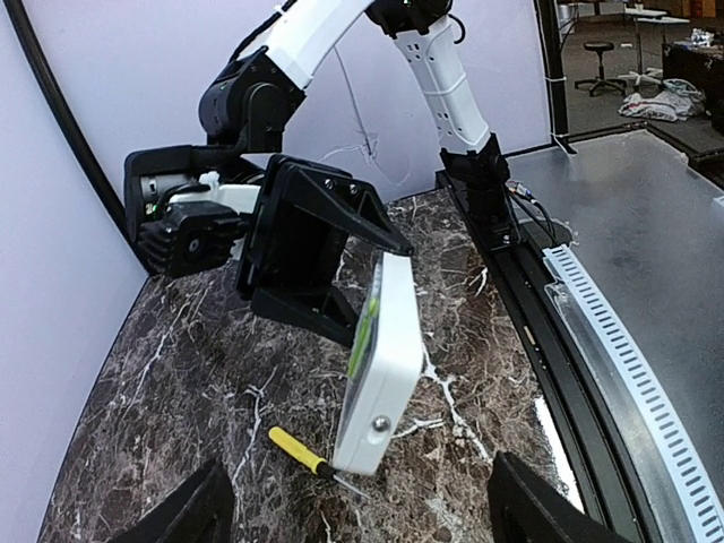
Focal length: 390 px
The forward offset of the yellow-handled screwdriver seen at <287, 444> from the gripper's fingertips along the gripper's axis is 21.9 centimeters.
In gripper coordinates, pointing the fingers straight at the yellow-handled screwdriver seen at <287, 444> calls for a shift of 7.4 centimeters left and 24.1 centimeters down.
